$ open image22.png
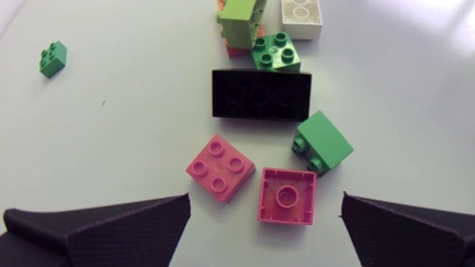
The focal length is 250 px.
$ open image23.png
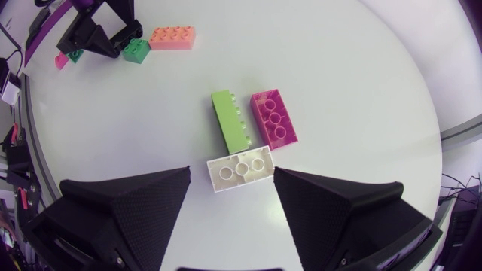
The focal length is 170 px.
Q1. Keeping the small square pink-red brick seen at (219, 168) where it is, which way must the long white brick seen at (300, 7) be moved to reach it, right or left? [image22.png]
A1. Left

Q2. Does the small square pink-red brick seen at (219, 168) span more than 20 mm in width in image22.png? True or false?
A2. True

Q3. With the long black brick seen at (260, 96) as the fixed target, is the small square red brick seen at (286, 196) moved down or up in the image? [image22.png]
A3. Up

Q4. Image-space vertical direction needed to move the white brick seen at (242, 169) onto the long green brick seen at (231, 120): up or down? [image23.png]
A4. Up

